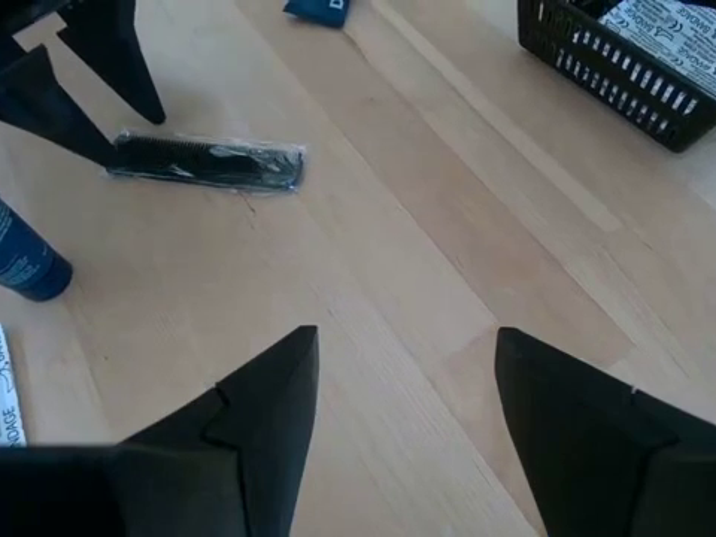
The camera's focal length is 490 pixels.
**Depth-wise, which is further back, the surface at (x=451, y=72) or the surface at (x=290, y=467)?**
Depth comparison of the surface at (x=451, y=72) and the surface at (x=290, y=467): the farther is the surface at (x=451, y=72).

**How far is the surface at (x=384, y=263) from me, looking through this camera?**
The surface at (x=384, y=263) has a depth from the camera of 0.26 m.

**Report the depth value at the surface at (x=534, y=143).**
The depth of the surface at (x=534, y=143) is 0.29 m.

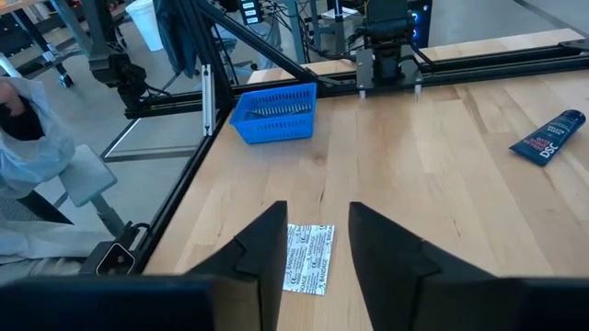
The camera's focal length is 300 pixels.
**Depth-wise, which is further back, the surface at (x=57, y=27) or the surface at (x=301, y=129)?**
Depth comparison of the surface at (x=57, y=27) and the surface at (x=301, y=129): the farther is the surface at (x=57, y=27).

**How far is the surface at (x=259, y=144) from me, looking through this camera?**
The surface at (x=259, y=144) has a depth from the camera of 0.56 m.

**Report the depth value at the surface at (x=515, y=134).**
The depth of the surface at (x=515, y=134) is 0.45 m.

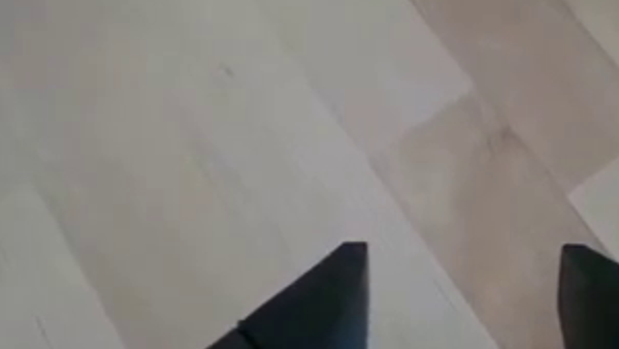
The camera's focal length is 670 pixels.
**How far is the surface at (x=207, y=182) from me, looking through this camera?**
The surface at (x=207, y=182) has a depth from the camera of 0.22 m.

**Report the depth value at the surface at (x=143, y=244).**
The depth of the surface at (x=143, y=244) is 0.22 m.

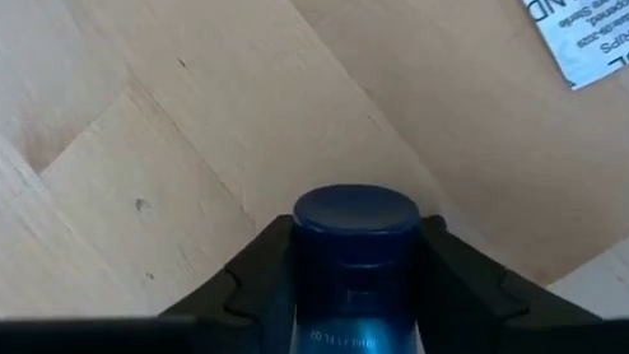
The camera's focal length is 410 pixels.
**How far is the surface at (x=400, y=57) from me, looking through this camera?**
The surface at (x=400, y=57) has a depth from the camera of 0.10 m.

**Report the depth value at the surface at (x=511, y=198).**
The depth of the surface at (x=511, y=198) is 0.10 m.

